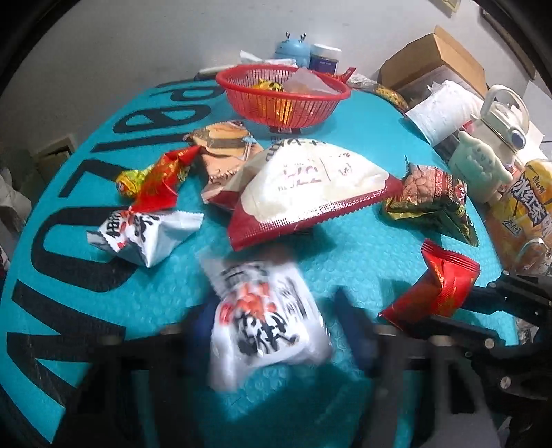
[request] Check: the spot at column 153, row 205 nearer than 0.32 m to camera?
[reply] yep
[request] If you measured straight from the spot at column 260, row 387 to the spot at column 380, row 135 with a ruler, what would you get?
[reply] ~0.321 m
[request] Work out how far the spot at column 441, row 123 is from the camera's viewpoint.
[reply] ~0.227 m
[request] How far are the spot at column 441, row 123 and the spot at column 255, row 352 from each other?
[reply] ~0.390 m
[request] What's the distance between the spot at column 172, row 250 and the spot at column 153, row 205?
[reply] ~0.039 m
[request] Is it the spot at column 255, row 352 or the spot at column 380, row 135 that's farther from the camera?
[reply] the spot at column 380, row 135
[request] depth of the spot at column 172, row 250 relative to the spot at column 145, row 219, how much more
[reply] ~0.027 m
